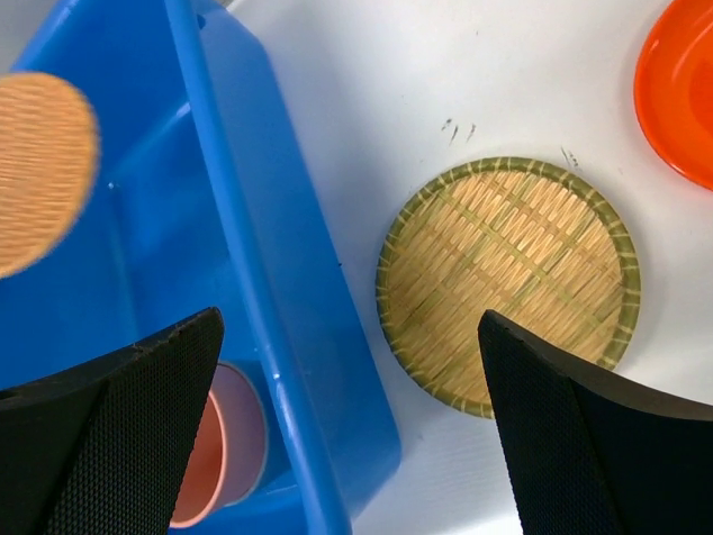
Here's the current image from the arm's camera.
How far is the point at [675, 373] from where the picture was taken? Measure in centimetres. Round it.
roughly 26 centimetres
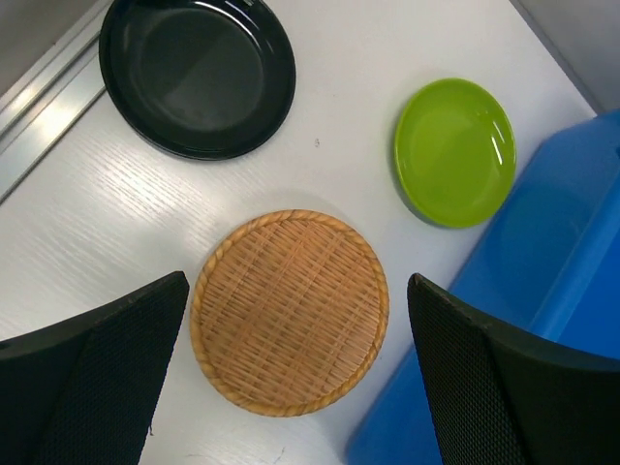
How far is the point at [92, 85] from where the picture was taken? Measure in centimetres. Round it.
roughly 29 centimetres
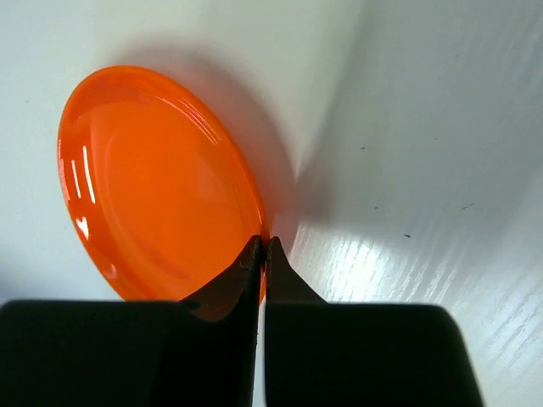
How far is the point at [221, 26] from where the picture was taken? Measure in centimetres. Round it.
roughly 14 centimetres
